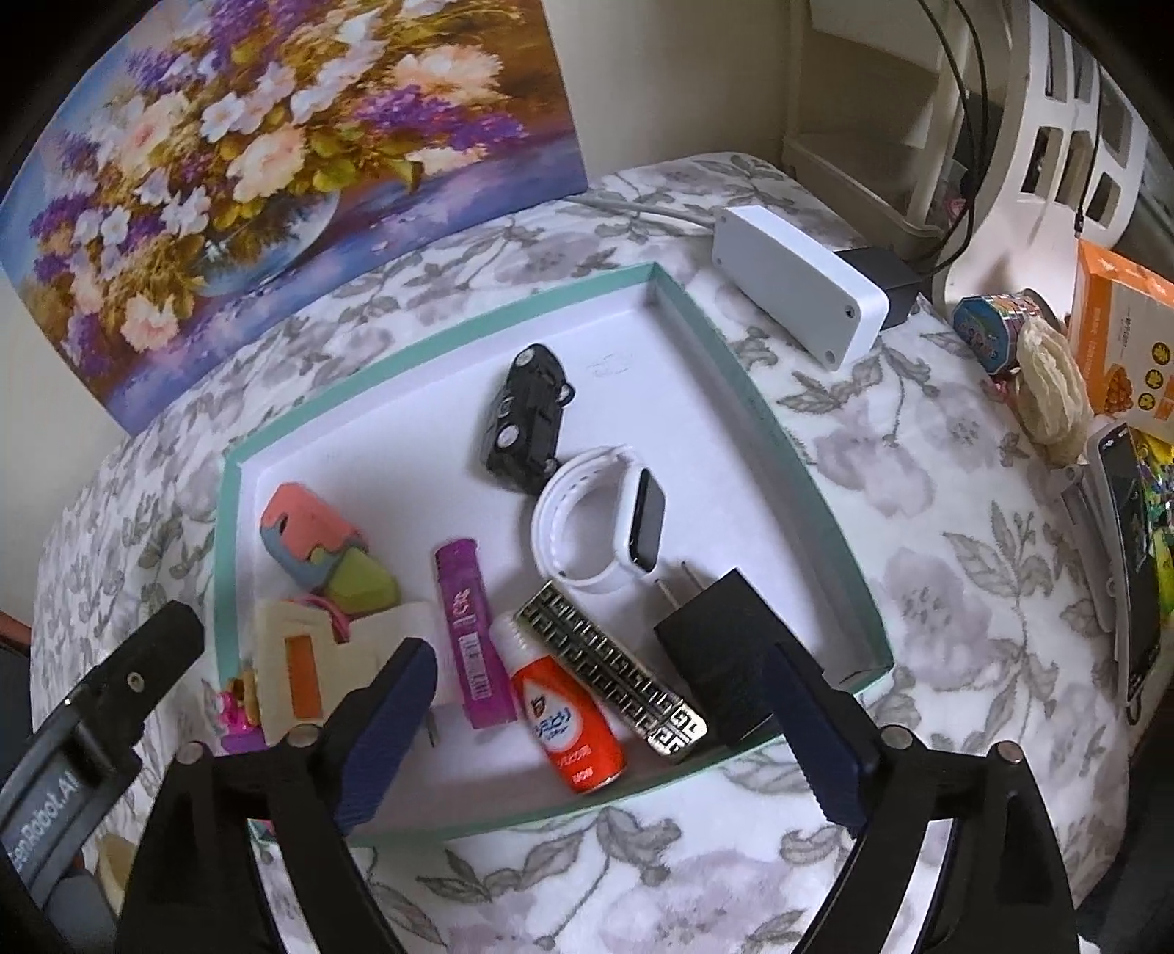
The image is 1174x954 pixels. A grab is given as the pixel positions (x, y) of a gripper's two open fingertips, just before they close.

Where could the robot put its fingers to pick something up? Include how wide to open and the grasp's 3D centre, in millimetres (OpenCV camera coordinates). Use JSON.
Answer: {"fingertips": [[643, 230], [679, 208]], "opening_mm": 46, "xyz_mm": [50, -224, 283]}

